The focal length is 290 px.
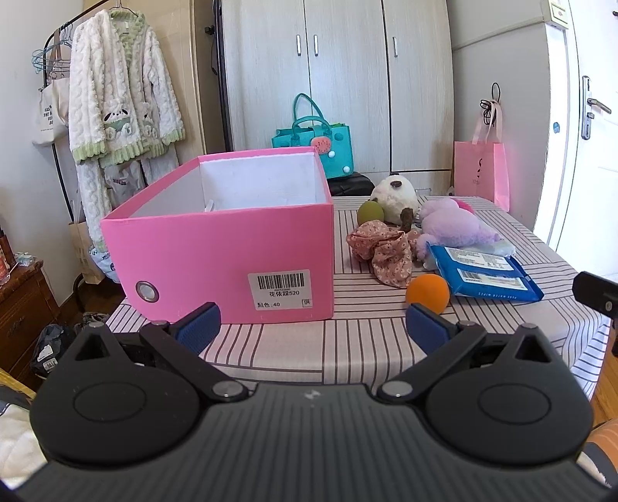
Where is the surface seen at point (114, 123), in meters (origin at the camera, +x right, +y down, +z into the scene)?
(-0.659, -0.389, 0.750)

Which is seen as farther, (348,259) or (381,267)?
(348,259)

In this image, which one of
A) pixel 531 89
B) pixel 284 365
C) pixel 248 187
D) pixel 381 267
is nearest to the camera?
pixel 284 365

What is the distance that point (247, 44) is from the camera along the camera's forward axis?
3.110 ft

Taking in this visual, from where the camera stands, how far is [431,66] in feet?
3.393

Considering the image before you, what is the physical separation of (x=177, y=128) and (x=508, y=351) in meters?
1.242

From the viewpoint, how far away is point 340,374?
0.645ft

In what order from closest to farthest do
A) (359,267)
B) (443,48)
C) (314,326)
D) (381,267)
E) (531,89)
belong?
(314,326) → (381,267) → (359,267) → (531,89) → (443,48)

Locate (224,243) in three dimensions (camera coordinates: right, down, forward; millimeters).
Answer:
(-61, 3, 202)

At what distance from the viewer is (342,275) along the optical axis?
0.996 feet

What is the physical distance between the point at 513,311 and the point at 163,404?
0.288 m

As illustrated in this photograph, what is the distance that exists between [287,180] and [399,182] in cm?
17.6

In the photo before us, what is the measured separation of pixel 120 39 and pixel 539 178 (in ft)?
4.910

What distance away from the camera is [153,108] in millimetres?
965

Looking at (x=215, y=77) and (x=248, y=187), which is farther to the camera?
(x=215, y=77)

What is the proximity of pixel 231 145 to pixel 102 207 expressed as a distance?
584 millimetres

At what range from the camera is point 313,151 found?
1.426 feet

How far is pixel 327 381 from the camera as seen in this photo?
0.196m

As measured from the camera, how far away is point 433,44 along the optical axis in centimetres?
98.6

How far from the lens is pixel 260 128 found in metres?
1.106

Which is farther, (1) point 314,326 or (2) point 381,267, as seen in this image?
(2) point 381,267

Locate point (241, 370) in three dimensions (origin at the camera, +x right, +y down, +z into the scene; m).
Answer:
(-0.052, 0.099, 0.198)

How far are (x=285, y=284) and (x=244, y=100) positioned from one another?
1051 millimetres
